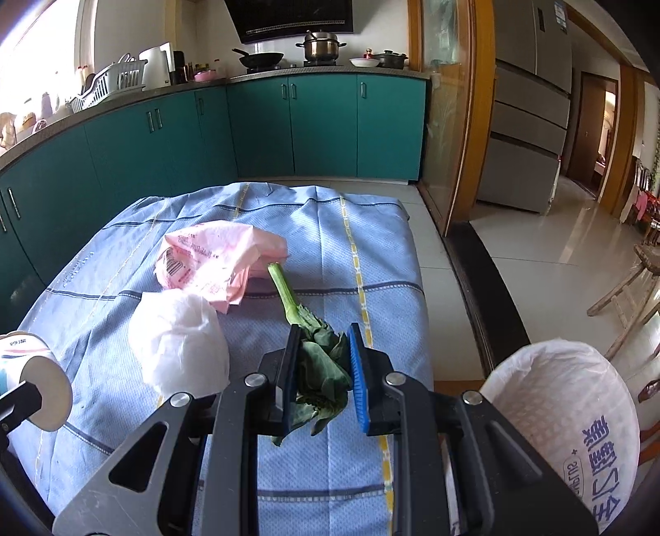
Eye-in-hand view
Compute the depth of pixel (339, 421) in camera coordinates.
13.5 centimeters.
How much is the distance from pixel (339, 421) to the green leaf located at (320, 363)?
6.0 centimeters.
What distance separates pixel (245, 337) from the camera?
18.4 centimeters.
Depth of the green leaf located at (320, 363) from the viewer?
10.7 centimeters.
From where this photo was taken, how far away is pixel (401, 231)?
29.2 centimeters.
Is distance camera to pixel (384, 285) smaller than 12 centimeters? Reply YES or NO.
NO.
